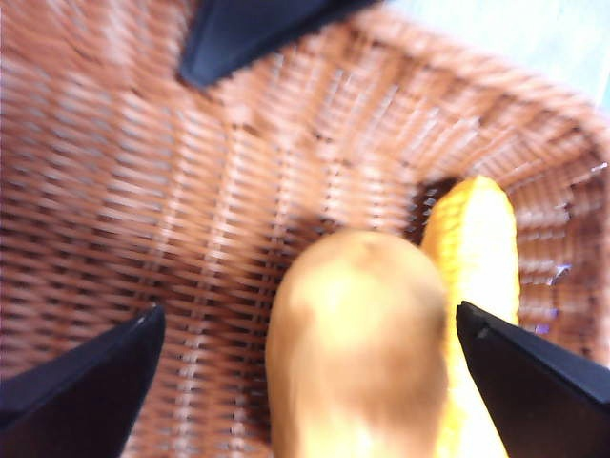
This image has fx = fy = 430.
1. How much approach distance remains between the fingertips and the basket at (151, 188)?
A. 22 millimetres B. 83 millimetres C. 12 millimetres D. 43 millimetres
D.
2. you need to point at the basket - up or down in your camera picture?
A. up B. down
A.
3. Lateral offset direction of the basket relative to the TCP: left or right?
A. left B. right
A.
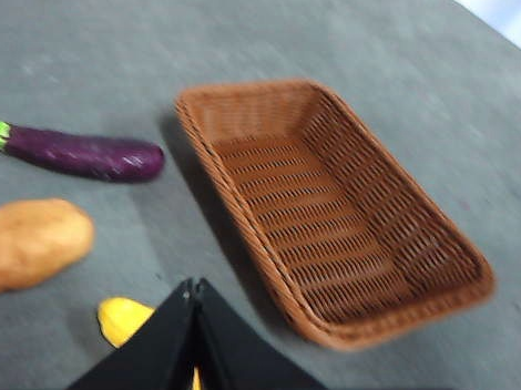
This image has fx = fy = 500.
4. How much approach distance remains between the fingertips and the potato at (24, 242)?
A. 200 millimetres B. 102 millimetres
A.
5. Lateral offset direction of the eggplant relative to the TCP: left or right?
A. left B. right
A.
